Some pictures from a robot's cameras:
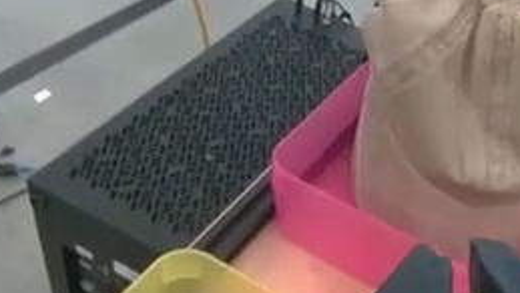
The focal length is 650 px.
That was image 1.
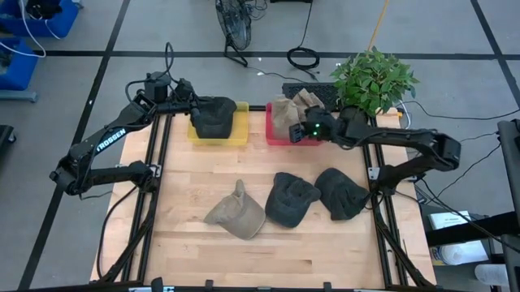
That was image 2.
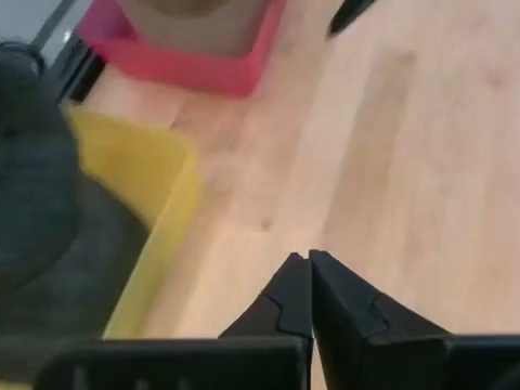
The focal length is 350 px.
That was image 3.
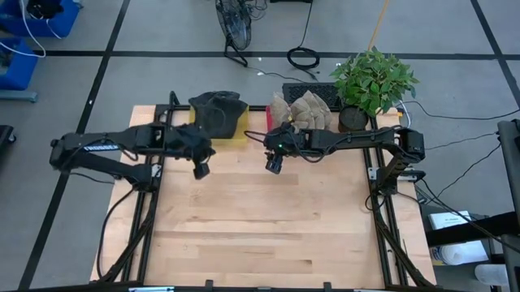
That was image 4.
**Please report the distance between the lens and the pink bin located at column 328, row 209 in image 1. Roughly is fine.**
It's about 40 centimetres away.

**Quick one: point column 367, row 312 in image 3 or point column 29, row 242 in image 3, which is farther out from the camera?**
Looks like point column 29, row 242 in image 3.

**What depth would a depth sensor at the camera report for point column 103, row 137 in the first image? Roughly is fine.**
Looks like 91 centimetres.

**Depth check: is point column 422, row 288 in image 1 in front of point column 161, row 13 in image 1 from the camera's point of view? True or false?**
True.

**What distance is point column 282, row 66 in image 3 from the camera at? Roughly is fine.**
About 41 centimetres.

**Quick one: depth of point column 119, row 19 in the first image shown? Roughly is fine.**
Roughly 211 centimetres from the viewpoint.

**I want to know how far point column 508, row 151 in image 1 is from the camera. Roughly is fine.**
It's 36 centimetres away.

